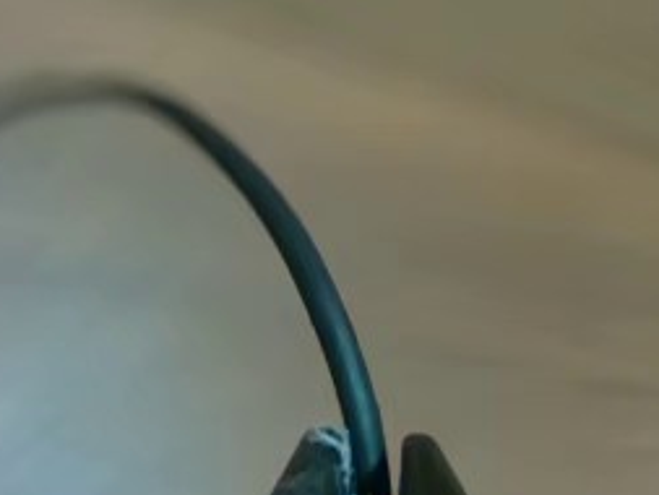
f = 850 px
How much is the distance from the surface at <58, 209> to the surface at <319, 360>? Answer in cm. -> The surface at <58, 209> and the surface at <319, 360> are 12.9 cm apart.
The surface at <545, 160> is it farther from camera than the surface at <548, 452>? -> Yes.
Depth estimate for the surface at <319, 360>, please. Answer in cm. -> The camera's distance to the surface at <319, 360> comes out to 38.4 cm.
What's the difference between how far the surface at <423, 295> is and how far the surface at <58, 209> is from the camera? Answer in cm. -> The depth offset of the surface at <423, 295> relative to the surface at <58, 209> is 5.8 cm.
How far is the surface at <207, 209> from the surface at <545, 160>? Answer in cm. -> Going straight from the surface at <207, 209> to the surface at <545, 160> covers 21.0 cm.
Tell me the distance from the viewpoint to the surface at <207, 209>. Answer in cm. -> The surface at <207, 209> lies at roughly 38.8 cm from the camera.
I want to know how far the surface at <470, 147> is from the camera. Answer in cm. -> The distance from the camera to the surface at <470, 147> is 46.7 cm.
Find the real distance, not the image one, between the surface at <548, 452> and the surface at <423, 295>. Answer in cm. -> A straight line from the surface at <548, 452> to the surface at <423, 295> would be 9.7 cm long.
